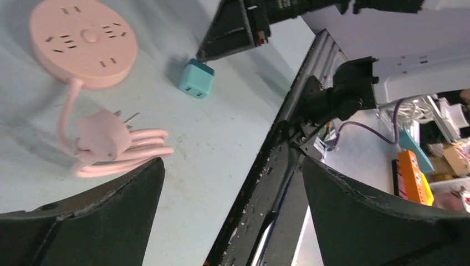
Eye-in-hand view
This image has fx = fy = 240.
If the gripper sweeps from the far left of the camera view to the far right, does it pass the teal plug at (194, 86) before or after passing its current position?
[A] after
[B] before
B
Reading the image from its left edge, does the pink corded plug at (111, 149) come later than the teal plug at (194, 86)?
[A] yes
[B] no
B
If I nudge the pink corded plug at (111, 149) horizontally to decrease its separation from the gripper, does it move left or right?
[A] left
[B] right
B
